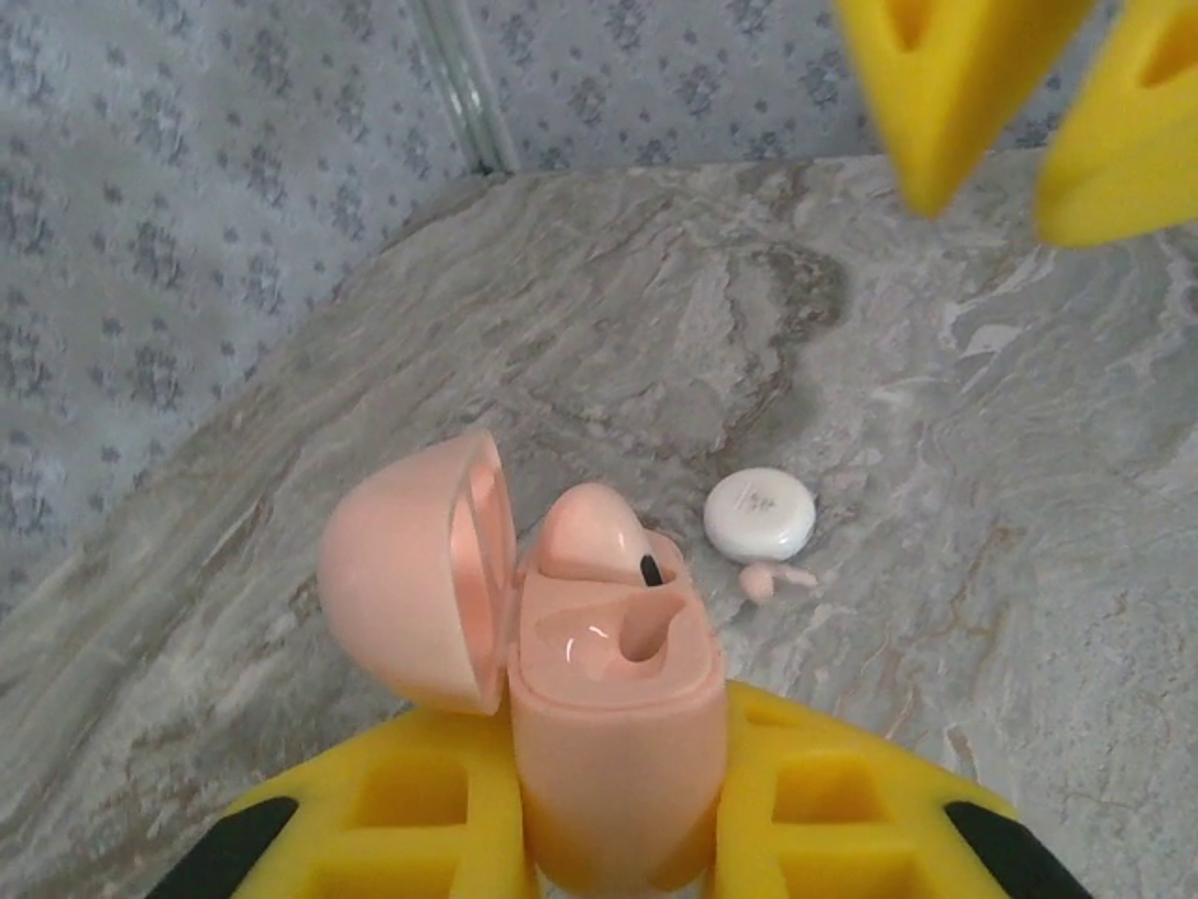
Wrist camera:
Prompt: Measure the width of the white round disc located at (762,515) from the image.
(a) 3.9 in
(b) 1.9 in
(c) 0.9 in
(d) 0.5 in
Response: b

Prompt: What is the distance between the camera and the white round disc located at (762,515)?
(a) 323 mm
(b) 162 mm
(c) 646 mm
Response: a

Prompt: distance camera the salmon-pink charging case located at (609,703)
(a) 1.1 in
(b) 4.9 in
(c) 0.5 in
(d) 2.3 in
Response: d

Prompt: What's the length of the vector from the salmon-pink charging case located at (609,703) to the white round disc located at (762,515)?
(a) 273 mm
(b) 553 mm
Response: a

